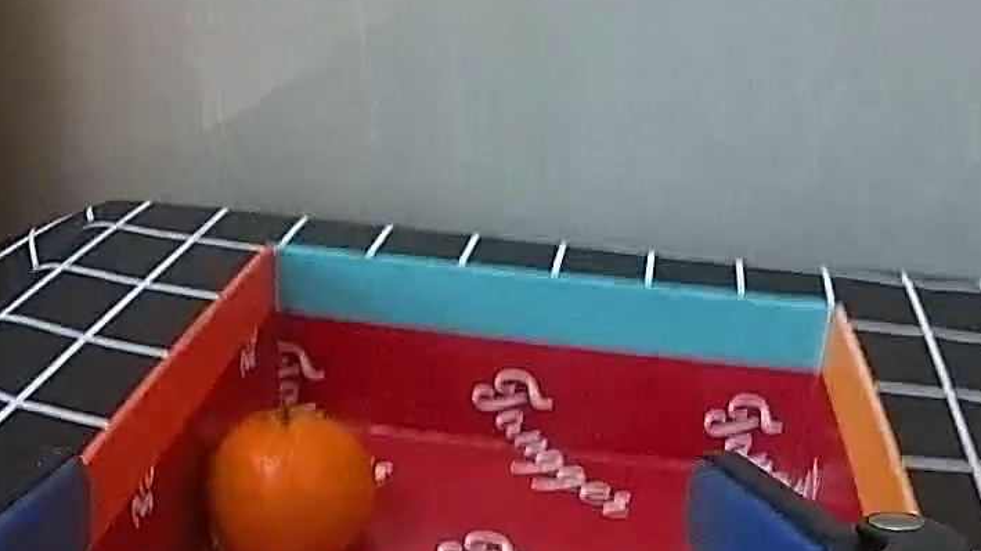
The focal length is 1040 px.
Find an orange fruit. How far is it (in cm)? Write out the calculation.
Location: (289, 474)
Endpoints: (207, 500), (373, 480)
Apparent size = sqrt((373 - 207)^2 + (500 - 480)^2) = 167 px
Physical size: about 4.1 cm
Distance from the camera = focal length * physical size / apparent size = 1040 * 4.1 / 167 = 25.5 cm
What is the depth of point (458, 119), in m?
0.48
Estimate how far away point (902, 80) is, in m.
0.43
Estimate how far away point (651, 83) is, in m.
0.46
